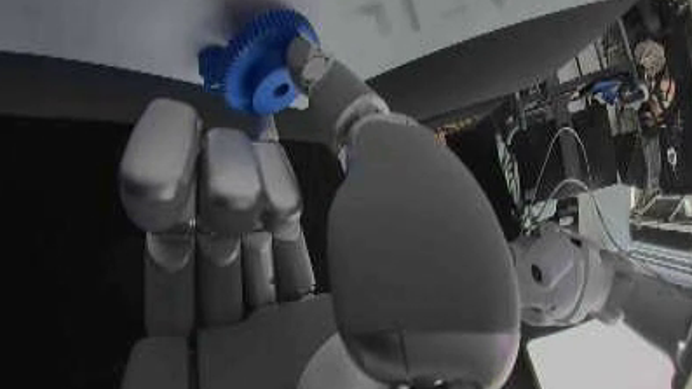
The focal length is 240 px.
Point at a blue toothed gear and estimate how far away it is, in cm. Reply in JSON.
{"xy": [251, 74], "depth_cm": 12.7}
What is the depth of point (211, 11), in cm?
10.8
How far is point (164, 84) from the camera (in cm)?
17.0
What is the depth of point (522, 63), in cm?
28.1
